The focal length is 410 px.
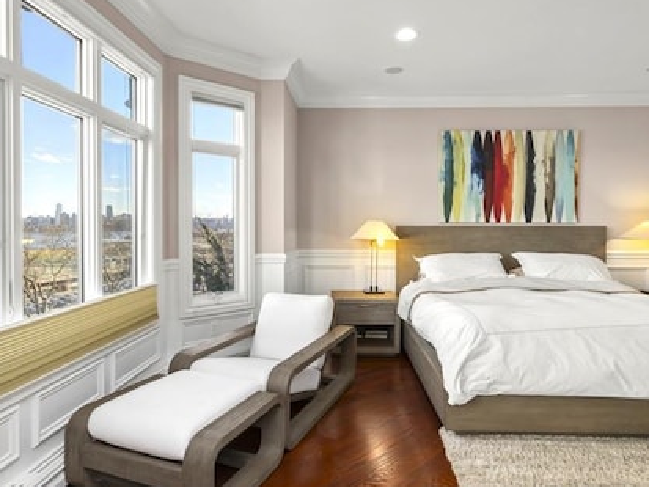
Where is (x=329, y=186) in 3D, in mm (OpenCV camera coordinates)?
(63, -645, 4554)

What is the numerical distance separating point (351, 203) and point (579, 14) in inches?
102

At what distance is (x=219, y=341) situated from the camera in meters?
2.71

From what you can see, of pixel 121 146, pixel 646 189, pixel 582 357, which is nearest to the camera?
pixel 582 357

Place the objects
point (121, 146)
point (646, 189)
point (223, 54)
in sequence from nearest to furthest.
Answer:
point (121, 146)
point (223, 54)
point (646, 189)

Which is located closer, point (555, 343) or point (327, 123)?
point (555, 343)

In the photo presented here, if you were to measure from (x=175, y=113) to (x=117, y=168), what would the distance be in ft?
2.53

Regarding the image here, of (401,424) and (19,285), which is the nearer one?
(19,285)

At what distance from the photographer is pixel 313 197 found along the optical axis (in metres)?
4.56

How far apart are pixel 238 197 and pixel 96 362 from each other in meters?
1.80

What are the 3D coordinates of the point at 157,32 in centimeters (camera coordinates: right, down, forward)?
(-121, -154, 299)

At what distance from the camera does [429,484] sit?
2.00 metres

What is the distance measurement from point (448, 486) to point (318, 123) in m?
3.65

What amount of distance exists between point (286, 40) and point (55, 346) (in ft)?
8.66

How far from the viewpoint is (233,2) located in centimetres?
270

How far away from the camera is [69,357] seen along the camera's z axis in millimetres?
2113

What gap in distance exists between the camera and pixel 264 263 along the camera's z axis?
3.80 metres

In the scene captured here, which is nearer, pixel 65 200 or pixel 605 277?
pixel 65 200

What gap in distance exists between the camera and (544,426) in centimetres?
234

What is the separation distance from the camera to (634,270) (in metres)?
4.37

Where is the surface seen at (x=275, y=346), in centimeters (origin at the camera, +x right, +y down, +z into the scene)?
(-34, 73, 293)

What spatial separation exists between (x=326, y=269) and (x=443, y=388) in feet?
7.62

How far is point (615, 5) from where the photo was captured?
2.62m
